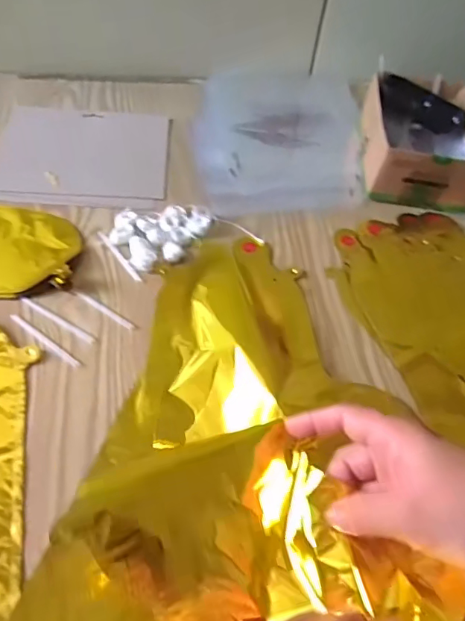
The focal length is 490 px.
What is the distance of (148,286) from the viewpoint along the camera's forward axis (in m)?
0.467

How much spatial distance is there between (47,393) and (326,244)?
319 millimetres

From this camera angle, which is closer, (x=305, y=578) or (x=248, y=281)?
(x=305, y=578)

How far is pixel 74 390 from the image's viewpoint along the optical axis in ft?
1.309

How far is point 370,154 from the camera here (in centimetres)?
61.1

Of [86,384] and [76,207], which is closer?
[86,384]

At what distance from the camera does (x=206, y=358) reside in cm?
39.3

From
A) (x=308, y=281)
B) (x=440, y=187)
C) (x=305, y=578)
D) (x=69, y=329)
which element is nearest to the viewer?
(x=305, y=578)

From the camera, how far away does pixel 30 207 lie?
529mm

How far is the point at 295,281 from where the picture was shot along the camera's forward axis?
48.9 cm

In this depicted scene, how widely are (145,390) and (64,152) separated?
34.8 centimetres

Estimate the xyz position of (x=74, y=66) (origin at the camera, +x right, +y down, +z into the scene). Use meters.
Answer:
(-0.231, -0.357, 0.713)

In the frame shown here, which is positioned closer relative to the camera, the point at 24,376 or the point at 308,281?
the point at 24,376

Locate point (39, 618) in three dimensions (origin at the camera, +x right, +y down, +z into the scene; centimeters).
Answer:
(-11.8, 18.8, 29.8)

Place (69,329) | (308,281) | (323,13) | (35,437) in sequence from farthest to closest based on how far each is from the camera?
(323,13), (308,281), (69,329), (35,437)

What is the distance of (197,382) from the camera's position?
387 mm

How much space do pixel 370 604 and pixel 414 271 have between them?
343mm

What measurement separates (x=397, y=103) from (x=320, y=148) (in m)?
0.108

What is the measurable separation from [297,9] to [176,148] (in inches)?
11.23

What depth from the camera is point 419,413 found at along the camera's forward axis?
415 mm

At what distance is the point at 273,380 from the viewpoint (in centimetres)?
38.0

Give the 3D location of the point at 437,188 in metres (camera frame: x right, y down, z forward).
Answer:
(0.236, -0.141, 0.562)

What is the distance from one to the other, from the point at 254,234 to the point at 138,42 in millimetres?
398
